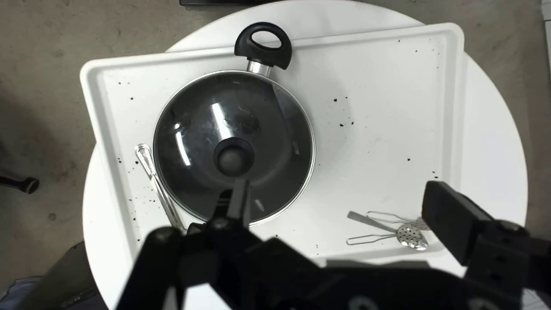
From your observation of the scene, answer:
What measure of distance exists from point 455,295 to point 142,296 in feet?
0.265

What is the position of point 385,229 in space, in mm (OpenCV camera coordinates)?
(224, 150, 647)

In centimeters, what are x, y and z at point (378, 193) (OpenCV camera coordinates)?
(20.2, 7.4, 63.0)

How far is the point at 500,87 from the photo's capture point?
128.9cm

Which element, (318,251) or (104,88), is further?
(318,251)

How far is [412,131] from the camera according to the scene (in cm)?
60.1

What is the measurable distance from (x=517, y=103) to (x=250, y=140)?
1316mm

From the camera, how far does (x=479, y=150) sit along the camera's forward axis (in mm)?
595

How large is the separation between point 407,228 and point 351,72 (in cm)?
33.0

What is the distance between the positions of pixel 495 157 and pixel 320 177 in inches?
13.07

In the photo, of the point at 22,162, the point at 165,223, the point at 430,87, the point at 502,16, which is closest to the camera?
the point at 430,87

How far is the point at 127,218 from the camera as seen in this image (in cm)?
64.5

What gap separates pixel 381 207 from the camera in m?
0.638

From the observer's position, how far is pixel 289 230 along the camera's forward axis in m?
0.648

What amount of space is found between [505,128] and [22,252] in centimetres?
195.4

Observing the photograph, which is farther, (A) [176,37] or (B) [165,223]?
(A) [176,37]

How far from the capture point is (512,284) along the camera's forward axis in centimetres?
8.2

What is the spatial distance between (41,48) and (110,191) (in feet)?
3.487

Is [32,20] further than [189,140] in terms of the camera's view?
Yes

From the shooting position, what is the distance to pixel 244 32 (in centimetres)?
46.4

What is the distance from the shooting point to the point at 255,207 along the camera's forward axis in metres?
0.503

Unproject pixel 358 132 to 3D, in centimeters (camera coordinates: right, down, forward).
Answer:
(15.5, -4.4, 59.9)

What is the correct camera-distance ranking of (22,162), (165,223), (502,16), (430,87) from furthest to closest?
(22,162) > (502,16) > (165,223) > (430,87)
